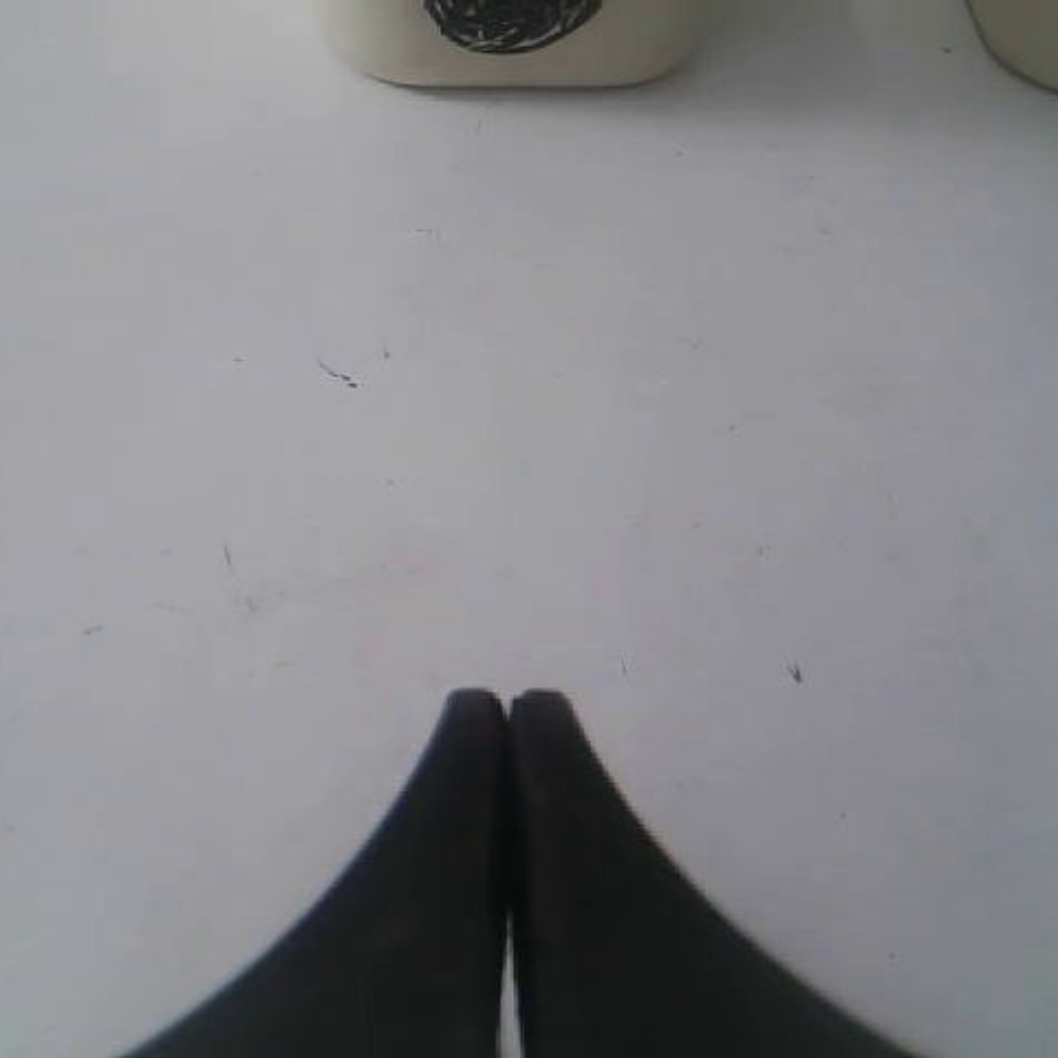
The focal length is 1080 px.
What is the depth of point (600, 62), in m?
0.419
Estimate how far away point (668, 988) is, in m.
0.065
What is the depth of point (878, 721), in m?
0.247
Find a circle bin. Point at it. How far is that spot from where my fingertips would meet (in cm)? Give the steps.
Where the fingertips would meet: at (507, 769), depth ≈ 12.0 cm
Circle bin: at (411, 42), depth ≈ 40.9 cm
Forward = object depth − fingertip depth = 40.9 − 12.0 = 28.9 cm
Right of the fingertips ≈ -3.2 cm
Down from the fingertips ≈ -19.6 cm
Distance = √(forward² + right² + down²) = √(28.9² + (-3.2)² + (-19.6)²) = 35.1 cm
